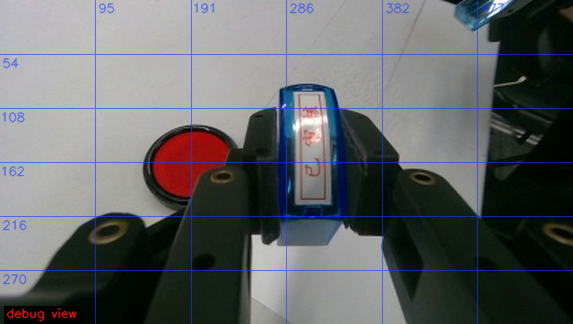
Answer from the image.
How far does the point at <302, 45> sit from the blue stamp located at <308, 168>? around 10.1 inches
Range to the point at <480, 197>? around 9.6 inches
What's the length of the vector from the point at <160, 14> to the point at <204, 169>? around 8.2 inches
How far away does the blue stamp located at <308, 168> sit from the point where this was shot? around 3.8 inches
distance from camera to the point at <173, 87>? around 10.3 inches
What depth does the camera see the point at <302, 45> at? around 12.5 inches
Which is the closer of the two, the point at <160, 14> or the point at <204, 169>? the point at <204, 169>
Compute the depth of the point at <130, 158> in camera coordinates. around 8.7 inches
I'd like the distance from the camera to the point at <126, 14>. around 12.1 inches
